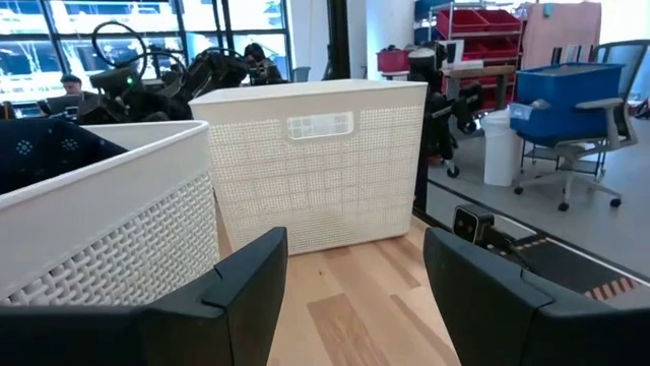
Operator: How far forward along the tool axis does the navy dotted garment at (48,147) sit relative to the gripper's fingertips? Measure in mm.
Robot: 84 millimeters
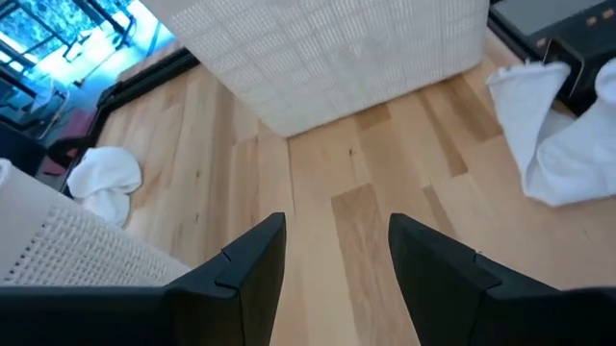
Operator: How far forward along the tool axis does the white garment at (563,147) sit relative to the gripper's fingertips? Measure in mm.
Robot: 138 millimeters
